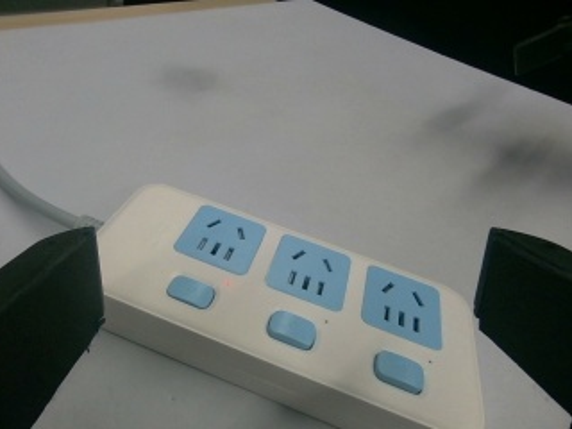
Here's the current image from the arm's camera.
the power strip at x=294, y=295 ↔ the spot at pixel x=68, y=283 distance (inches): 4.1
the spot at pixel x=151, y=311 ↔ the spot at pixel x=356, y=67 distance (inches): 15.9
the spot at pixel x=419, y=302 ↔ the spot at pixel x=249, y=83 distance (inches): 10.6
the spot at pixel x=79, y=412 ↔ the spot at pixel x=188, y=245 distance (inches): 3.0
the spot at pixel x=356, y=67 vs the spot at pixel x=188, y=245 nearer camera: spot at pixel x=188, y=245
